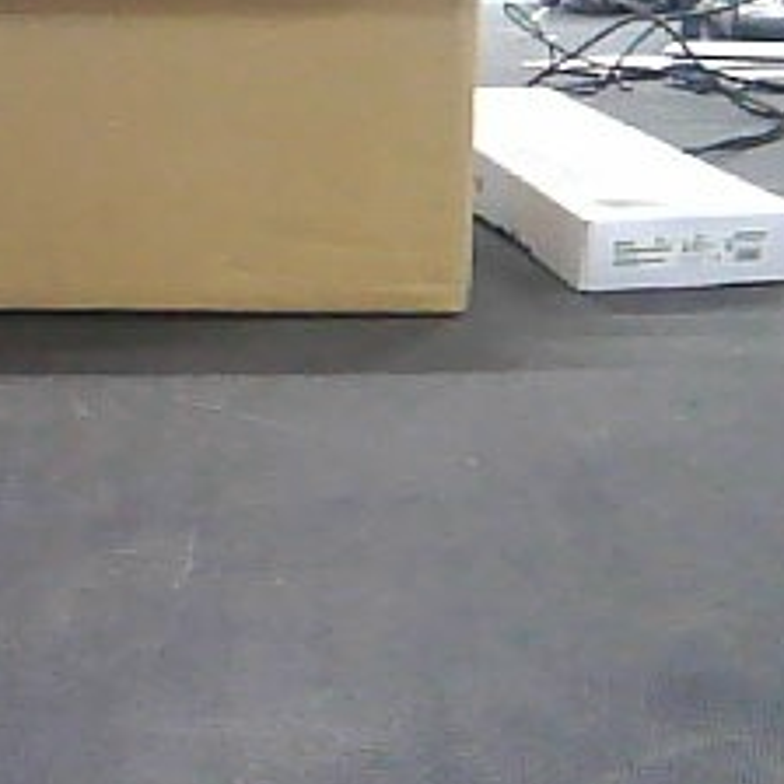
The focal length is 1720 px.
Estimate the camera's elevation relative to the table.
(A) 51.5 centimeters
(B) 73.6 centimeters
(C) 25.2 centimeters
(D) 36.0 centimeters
(C)
